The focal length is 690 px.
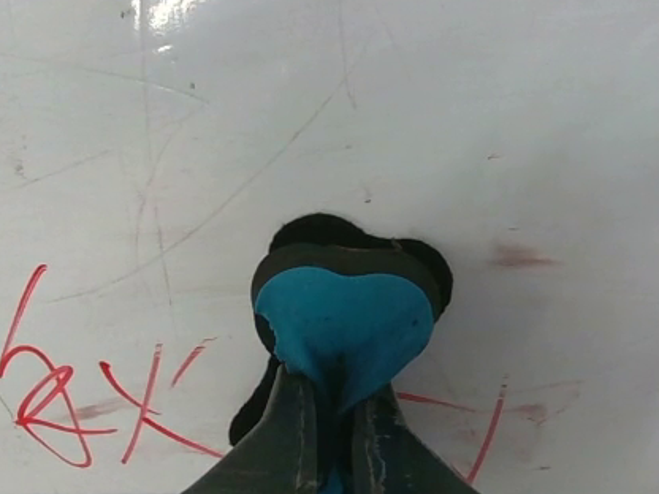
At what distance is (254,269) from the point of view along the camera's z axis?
0.470 ft

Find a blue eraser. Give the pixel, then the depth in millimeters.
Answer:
(347, 328), 118 millimeters

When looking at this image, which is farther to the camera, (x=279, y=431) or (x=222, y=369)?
(x=222, y=369)

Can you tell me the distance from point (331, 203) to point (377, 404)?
0.042 metres

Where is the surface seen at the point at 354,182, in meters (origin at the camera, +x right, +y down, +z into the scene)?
(0.005, -0.012, 0.133)

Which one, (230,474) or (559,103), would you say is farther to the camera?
(559,103)

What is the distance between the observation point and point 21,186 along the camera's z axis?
14.1 cm

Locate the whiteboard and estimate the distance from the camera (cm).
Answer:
[458, 105], 12.4 cm

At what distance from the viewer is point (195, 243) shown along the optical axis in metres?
0.142

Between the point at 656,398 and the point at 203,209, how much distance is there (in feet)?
0.346

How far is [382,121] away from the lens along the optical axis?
0.127 meters

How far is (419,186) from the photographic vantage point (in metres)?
0.132

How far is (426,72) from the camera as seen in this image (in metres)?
0.122

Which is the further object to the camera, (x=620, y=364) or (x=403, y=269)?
(x=620, y=364)

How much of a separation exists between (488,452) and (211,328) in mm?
71

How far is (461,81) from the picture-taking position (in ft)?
0.401

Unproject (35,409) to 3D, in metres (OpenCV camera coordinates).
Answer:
(-0.072, 0.040, 0.167)

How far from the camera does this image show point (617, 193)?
12.8cm

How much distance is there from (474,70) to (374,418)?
0.062 metres
